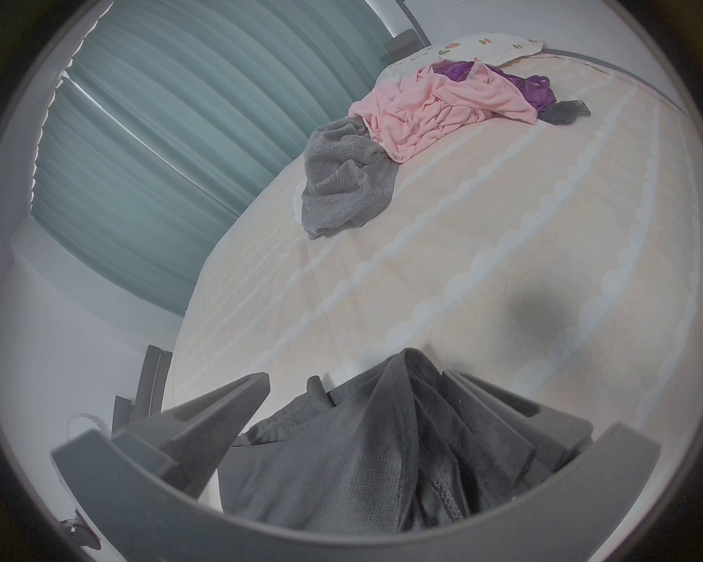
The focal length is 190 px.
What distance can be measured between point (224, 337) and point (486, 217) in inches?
17.76

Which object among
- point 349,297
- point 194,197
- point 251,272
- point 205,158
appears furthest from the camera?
point 194,197

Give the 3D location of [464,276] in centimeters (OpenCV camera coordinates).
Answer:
(8.3, -0.4, 12.8)

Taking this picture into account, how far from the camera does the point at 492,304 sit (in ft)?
0.353

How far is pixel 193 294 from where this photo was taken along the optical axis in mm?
910

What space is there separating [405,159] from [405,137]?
3.4 centimetres

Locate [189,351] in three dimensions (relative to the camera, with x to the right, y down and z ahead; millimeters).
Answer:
(-519, 224, 471)

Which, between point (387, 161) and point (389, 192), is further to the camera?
point (387, 161)

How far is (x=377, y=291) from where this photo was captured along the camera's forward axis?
0.169 meters

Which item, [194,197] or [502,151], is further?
[194,197]

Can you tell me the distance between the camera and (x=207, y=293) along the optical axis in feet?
2.066

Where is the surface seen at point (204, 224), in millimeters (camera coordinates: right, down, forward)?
(-1200, -467, 1275)

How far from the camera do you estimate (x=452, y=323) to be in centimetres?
11.9

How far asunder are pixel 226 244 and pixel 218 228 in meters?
0.734

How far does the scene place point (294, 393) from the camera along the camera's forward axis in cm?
16.8

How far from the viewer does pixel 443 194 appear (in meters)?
0.177

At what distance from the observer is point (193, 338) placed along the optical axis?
491 mm

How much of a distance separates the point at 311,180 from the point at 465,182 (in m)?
0.187

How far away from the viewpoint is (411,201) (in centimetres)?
20.0

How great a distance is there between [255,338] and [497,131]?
0.447 metres

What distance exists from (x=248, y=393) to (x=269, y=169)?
4.878 feet

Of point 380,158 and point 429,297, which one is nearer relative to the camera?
point 429,297

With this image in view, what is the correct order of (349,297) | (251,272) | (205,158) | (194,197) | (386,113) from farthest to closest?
(194,197)
(205,158)
(251,272)
(386,113)
(349,297)
